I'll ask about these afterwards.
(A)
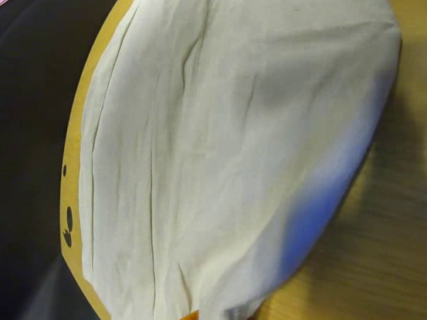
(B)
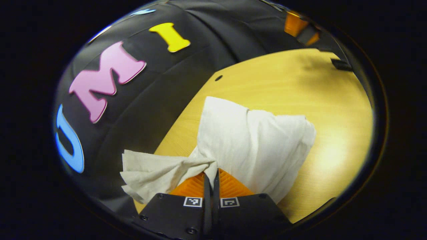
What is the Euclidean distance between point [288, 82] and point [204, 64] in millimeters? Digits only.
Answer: 574
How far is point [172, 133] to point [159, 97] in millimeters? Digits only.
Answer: 211
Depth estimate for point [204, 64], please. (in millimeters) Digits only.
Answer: 625
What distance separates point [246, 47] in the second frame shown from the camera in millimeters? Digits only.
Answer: 562
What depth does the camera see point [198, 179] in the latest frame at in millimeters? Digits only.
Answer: 104
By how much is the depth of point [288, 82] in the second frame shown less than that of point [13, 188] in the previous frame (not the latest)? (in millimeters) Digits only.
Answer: 200
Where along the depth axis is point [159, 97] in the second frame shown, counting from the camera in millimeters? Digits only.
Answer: 469
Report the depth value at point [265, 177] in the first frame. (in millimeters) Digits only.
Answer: 113
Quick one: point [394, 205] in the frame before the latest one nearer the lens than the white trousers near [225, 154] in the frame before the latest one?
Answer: yes
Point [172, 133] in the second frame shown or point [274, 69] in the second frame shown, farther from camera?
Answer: point [172, 133] in the second frame shown
